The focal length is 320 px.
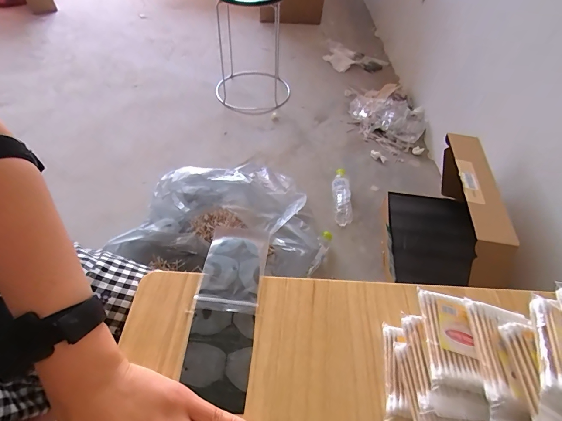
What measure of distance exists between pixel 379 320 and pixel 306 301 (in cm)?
7.7

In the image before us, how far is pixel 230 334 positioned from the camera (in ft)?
1.030

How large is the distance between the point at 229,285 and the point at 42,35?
7.601ft

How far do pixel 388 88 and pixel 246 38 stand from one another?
953 millimetres

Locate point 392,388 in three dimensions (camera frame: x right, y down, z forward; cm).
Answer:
(9.6, 15.3, 27.7)

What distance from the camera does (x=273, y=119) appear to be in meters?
1.422

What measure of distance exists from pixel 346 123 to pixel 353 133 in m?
0.070

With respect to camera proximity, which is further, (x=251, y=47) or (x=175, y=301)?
(x=251, y=47)

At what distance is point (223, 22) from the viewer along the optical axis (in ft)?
5.366

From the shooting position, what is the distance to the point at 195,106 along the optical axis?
1528 mm

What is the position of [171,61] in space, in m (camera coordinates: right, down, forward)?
(-0.595, -0.813, 1.749)

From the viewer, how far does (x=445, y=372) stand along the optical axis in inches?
9.39

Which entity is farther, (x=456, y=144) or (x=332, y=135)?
(x=332, y=135)

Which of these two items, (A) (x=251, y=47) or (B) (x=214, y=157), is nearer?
(B) (x=214, y=157)

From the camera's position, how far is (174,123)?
4.847 feet

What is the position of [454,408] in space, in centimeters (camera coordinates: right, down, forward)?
(12.5, 14.3, 23.2)

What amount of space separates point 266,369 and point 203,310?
0.086 metres

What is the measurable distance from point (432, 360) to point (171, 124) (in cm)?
146.7

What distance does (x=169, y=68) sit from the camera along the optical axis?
171.4 cm

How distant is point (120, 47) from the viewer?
1.828 m

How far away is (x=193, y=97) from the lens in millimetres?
1581

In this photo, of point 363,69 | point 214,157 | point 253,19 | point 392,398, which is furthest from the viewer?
point 253,19

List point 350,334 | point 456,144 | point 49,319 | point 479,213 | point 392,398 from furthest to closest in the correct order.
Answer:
point 456,144
point 479,213
point 350,334
point 392,398
point 49,319
